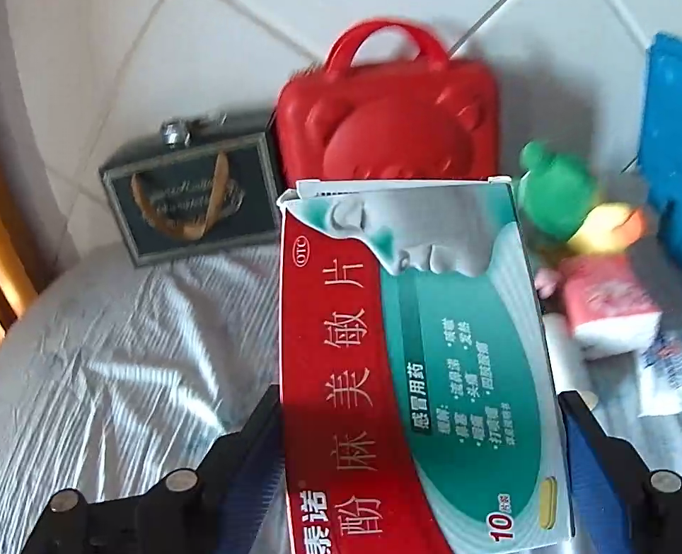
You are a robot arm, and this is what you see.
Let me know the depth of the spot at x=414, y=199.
approx. 4.8 inches
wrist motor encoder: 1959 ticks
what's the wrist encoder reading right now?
The wrist motor encoder reads 1959 ticks.
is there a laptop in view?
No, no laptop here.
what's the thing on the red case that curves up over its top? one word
Handle
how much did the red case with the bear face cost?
Can't tell the red case's price from a photo.
